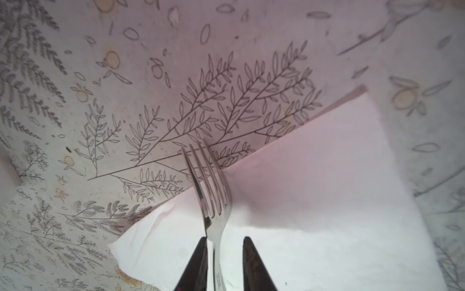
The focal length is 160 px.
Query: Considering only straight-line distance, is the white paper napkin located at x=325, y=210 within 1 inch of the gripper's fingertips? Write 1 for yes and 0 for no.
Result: 0
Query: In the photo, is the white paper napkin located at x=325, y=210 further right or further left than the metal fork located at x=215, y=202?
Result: right
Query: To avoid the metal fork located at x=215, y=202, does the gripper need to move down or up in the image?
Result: down
